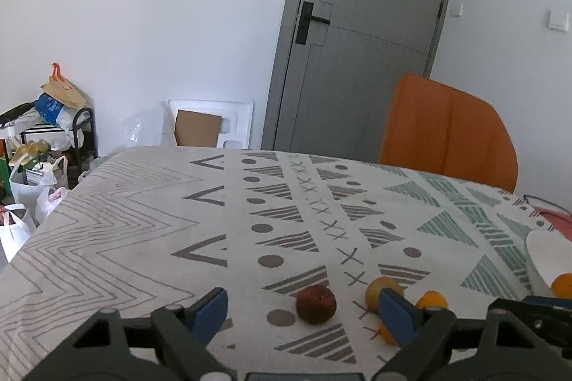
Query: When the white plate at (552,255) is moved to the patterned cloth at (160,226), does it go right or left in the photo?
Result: left
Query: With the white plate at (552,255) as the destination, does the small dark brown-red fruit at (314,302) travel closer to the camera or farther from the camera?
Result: farther
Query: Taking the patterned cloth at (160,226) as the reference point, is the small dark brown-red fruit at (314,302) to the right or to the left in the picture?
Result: right
